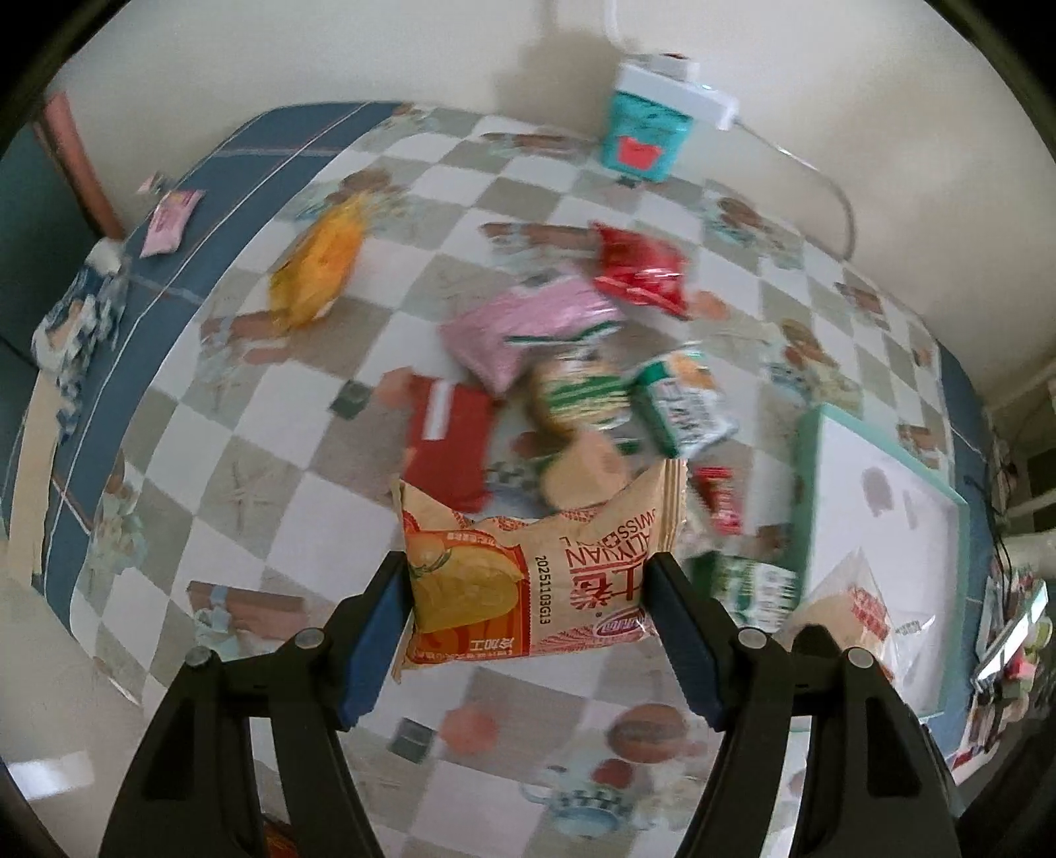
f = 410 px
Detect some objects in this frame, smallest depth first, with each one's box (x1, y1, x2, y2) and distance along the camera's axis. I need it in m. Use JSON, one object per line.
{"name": "yellow snack package", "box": [397, 459, 686, 673], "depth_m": 0.102}
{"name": "green white packet", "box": [688, 551, 803, 634], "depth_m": 0.195}
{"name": "dark red packet", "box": [403, 376, 494, 513], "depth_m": 0.207}
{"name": "yellow snack package", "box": [269, 195, 370, 332], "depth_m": 0.208}
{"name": "patterned cloth", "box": [71, 108, 952, 858], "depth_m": 0.211}
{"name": "teal box", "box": [781, 403, 971, 719], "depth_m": 0.215}
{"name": "clear plastic snack package", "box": [529, 348, 631, 438], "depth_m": 0.216}
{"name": "purple snack package", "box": [440, 275, 624, 397], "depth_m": 0.220}
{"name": "clear plastic snack package", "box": [624, 343, 739, 459], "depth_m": 0.225}
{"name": "shiny red packet", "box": [692, 467, 742, 535], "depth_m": 0.226}
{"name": "shiny red packet", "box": [592, 222, 688, 319], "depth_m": 0.241}
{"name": "teal box", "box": [601, 91, 693, 182], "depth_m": 0.291}

